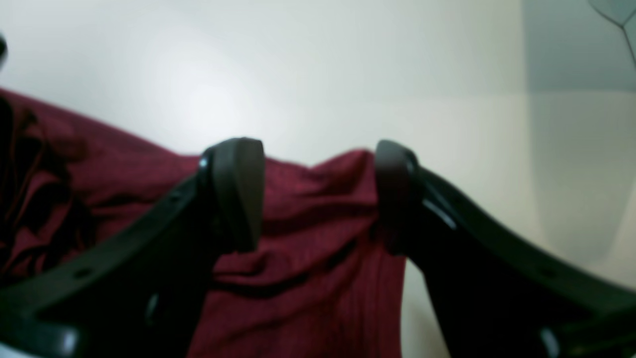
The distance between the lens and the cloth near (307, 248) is 18.2 cm.
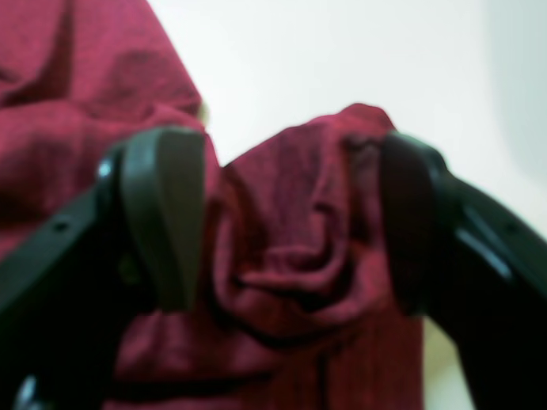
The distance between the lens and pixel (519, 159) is 17.5 cm.
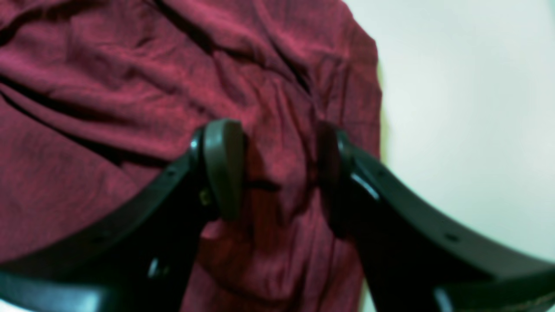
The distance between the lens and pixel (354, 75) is 12.2 cm.
